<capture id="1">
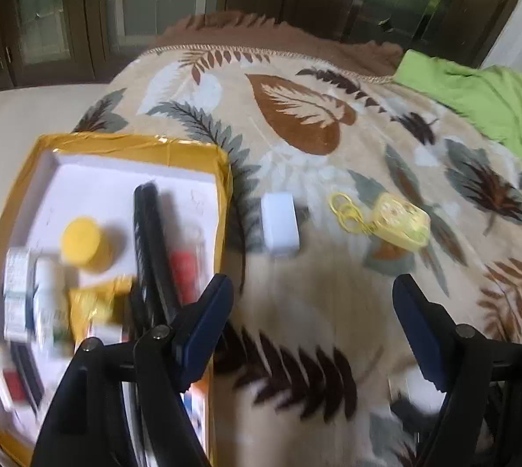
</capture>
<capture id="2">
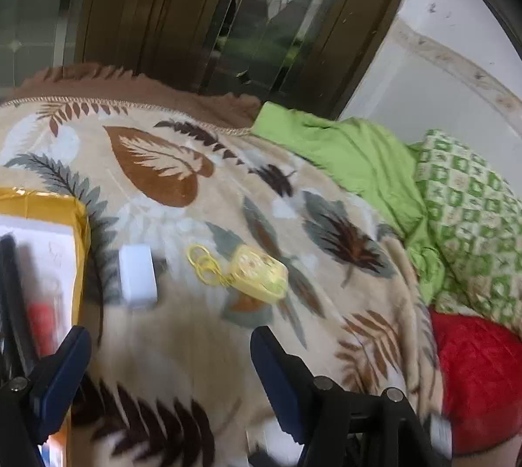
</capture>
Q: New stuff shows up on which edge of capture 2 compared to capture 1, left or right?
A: right
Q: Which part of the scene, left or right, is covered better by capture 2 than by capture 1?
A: right
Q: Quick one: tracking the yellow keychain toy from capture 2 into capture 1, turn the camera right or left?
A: right
